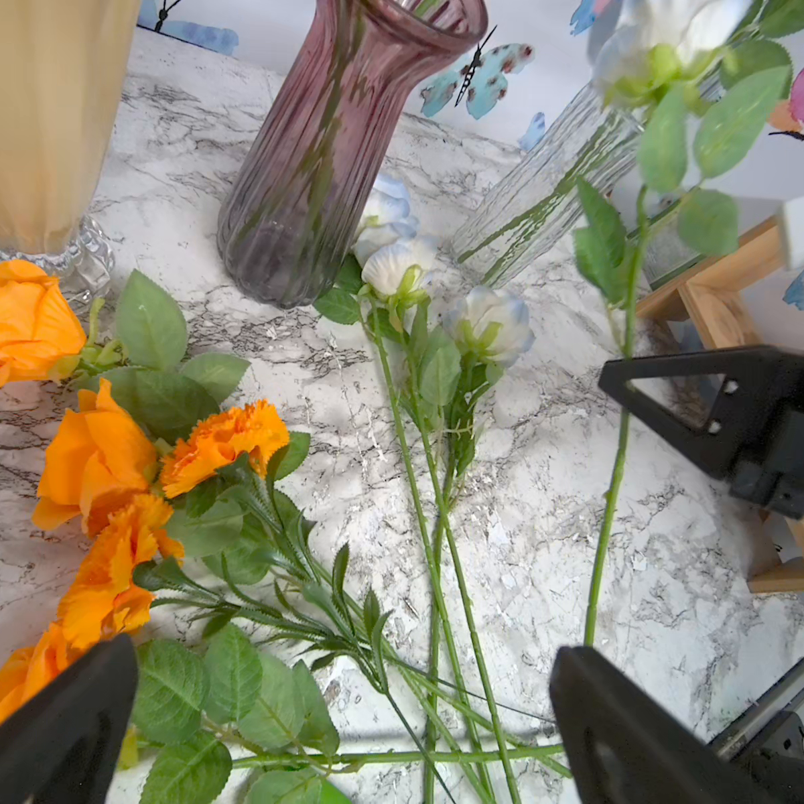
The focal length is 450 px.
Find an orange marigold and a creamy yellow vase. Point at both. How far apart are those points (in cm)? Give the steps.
Orange marigold: at (244, 431), depth ≈ 23.9 cm
Creamy yellow vase: at (3, 76), depth ≈ 16.2 cm
Gap in the image plane ≈ 14.1 cm
Depth gap = 23.9 - 16.2 = 7.7 cm
Straight-line distance = √(gap in the image plane² + depth gap²) = √(14.1² + 7.7²) = 16.1 cm
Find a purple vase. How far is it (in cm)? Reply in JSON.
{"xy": [373, 48], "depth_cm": 21.3}
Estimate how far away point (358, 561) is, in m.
0.327
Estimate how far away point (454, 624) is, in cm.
34.2
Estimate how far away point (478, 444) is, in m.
0.419
